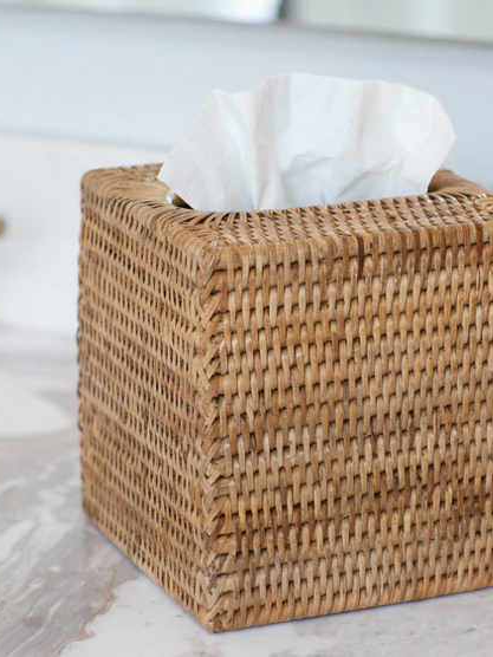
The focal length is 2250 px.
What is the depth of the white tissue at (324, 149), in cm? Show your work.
Edges: (163, 162), (454, 138)
True size ≈ 12.1 cm
Size in pixels = √((454 - 163)² + (162 - 138)²) = 292 px
Depth = focal length × true size / size in pixels = 2250 × 12.1 / 292 = 93.2 cm
